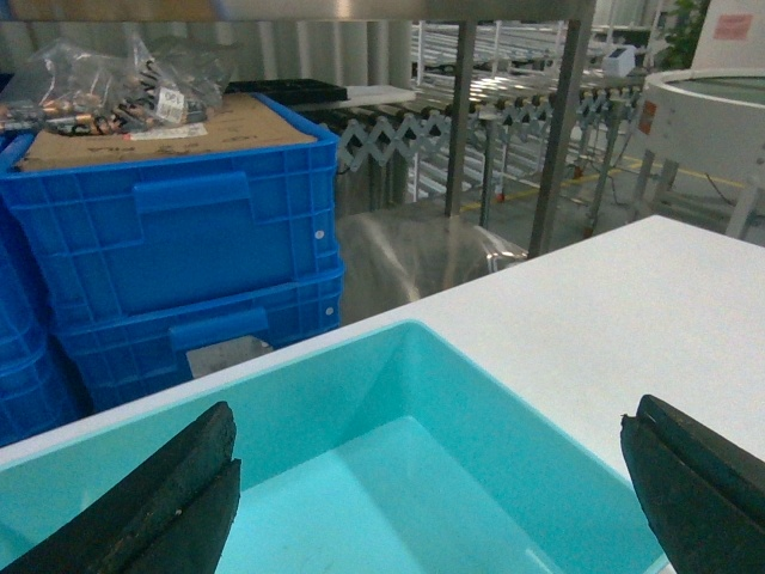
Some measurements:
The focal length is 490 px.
sideways and up-down end effector shift to the blue box seen at (526,413) = Right: 3.1 inches, then down: 6.0 inches
the blue box seen at (526,413) z distance from camera = 12.3 inches
